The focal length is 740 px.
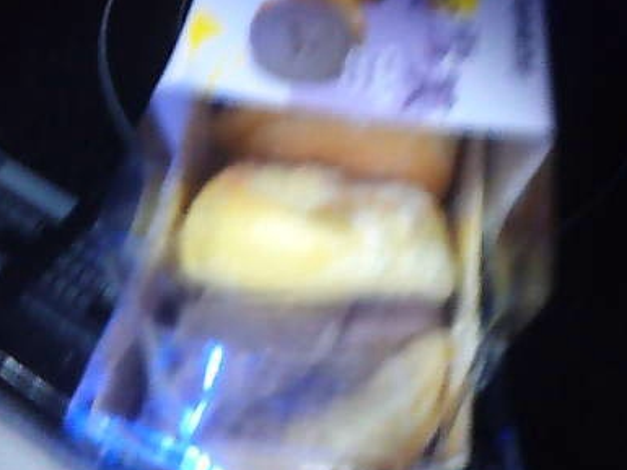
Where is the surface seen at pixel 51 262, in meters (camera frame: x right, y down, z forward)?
(-0.062, 0.006, 0.176)

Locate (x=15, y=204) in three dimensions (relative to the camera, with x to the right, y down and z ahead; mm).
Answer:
(-74, -8, 183)

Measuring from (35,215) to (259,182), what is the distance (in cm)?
7.2

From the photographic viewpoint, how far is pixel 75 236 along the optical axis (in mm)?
180

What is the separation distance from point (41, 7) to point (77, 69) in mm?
27

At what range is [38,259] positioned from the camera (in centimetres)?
17.6

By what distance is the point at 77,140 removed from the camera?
19.5 centimetres

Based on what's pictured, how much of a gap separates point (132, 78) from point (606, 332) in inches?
5.58

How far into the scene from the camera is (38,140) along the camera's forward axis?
0.636ft

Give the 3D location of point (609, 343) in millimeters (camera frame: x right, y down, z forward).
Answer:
(71, 26, 179)

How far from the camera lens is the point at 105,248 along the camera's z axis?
0.587ft

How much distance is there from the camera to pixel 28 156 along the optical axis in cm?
19.1

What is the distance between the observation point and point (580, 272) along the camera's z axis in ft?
0.617

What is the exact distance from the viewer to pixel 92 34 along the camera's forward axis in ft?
0.704

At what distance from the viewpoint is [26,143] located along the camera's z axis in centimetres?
19.3

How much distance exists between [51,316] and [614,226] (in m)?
0.143
